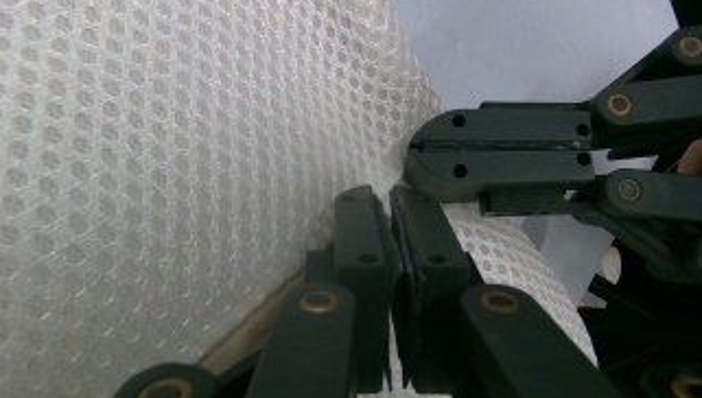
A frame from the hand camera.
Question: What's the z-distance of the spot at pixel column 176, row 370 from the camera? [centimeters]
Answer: 6.0 centimeters

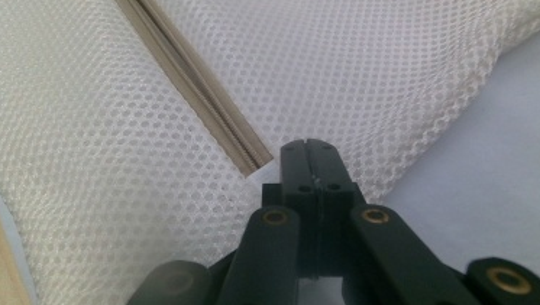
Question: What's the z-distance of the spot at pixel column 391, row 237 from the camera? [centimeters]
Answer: 6.0 centimeters

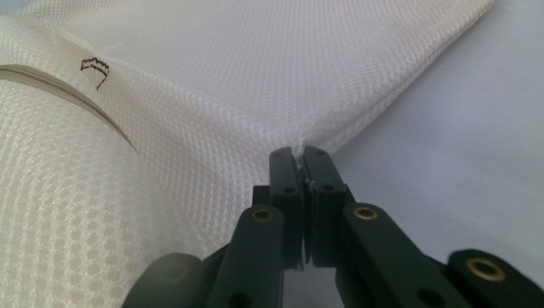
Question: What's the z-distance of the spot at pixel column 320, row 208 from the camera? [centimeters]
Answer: 7.6 centimeters

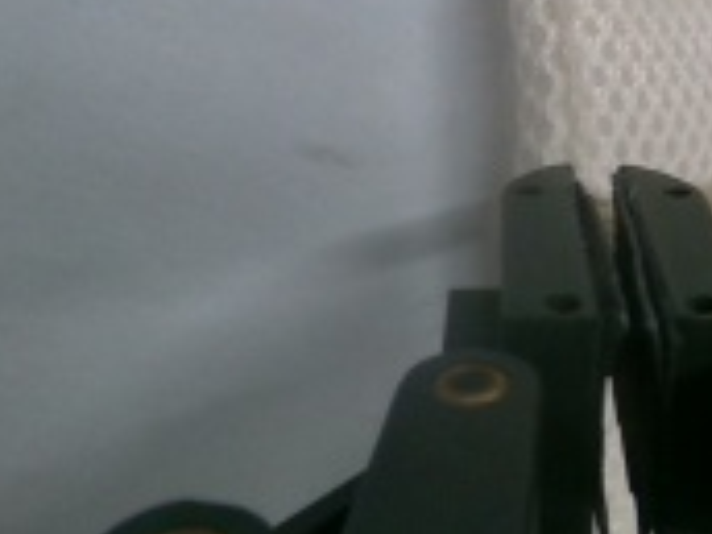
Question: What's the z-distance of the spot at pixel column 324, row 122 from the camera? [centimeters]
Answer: 12.4 centimeters

